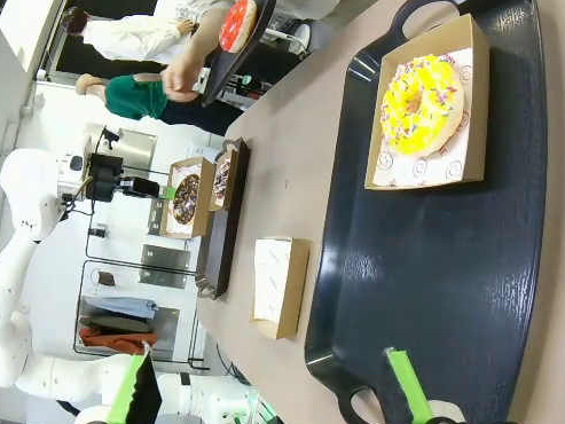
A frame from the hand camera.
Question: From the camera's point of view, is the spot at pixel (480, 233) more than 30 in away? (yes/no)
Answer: No

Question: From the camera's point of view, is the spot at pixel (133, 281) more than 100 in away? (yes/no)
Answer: Yes

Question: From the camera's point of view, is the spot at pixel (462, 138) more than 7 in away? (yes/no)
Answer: Yes

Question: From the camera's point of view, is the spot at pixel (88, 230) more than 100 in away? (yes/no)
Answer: Yes

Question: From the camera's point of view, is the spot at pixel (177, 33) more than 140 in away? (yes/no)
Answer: No

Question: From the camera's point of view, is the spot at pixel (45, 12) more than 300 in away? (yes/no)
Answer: No

